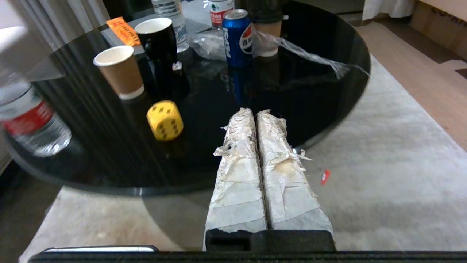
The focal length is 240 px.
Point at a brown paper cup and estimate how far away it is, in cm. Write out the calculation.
Location: (120, 71)
Edges: (111, 48), (126, 99)
Size in pixels = √((126 − 111)² + (99 − 48)²) = 53 px
Actual size ≈ 11.5 cm
Depth = focal length × actual size / size in pixels = 240 × 11.5 / 53 = 52.1 cm
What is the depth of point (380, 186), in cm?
77.3
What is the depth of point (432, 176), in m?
0.778
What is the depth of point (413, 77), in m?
1.176
